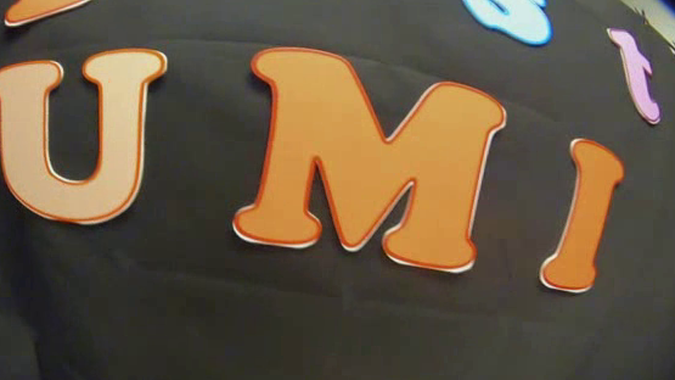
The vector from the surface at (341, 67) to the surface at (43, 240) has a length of 57 centimetres.
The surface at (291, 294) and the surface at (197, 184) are 23 centimetres apart.
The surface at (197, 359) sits 55 centimetres from the camera.
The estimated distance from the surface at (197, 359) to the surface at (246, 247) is 24 centimetres.
